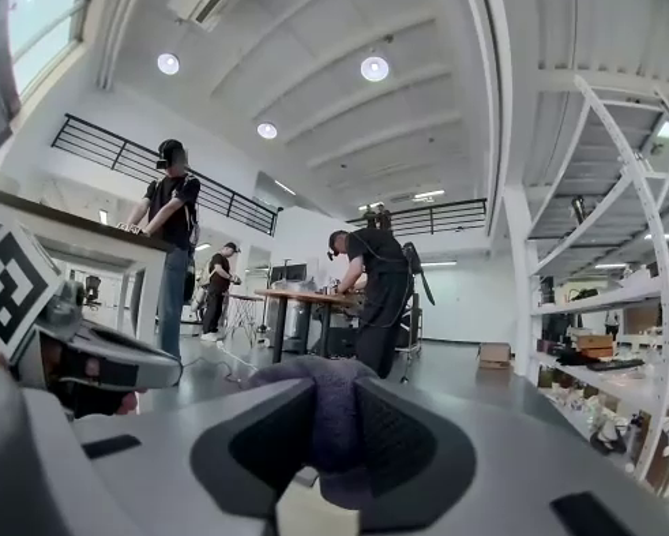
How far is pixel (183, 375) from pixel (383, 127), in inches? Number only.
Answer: 262.5
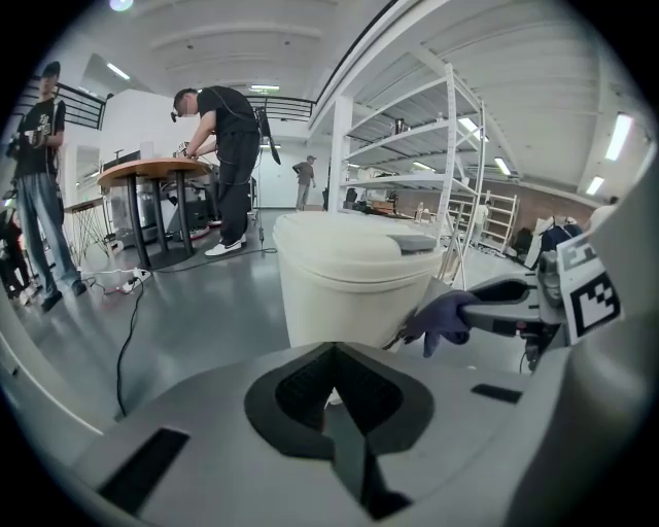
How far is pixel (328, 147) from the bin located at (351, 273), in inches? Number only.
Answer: 249.8
